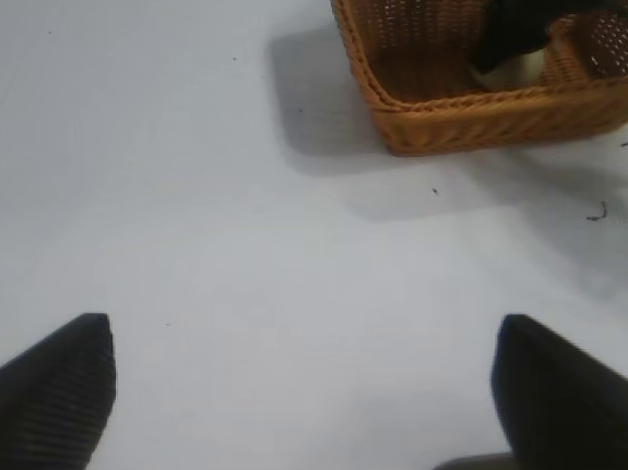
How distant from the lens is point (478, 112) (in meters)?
0.38

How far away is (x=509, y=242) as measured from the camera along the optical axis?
40.1 centimetres

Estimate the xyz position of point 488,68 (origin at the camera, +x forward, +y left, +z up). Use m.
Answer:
(0.474, -0.146, 0.140)

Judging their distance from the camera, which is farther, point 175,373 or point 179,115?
point 179,115

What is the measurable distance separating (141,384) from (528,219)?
0.942 feet

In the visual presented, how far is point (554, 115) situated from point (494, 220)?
3.44 inches

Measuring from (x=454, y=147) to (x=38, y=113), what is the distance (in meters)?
0.35

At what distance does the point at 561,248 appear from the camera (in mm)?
398

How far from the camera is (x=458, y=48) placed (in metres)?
0.52

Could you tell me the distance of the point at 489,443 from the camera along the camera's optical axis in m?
0.32

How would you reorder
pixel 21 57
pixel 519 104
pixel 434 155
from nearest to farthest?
pixel 519 104
pixel 434 155
pixel 21 57

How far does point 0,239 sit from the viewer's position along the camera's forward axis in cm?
40.7

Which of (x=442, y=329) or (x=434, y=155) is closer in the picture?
(x=442, y=329)

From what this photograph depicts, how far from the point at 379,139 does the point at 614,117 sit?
6.98 inches

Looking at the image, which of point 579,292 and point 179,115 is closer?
point 579,292

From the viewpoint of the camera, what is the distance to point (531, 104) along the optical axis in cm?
38.8

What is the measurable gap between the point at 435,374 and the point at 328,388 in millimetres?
65

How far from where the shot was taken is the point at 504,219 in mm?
412

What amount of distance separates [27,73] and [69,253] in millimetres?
212

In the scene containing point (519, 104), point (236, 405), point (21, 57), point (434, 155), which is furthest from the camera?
point (21, 57)

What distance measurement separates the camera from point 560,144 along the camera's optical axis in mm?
453

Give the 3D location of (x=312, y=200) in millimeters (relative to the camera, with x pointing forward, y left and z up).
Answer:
(423, 1, 26)

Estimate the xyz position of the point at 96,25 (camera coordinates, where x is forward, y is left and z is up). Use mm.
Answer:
(549, 212, 205)
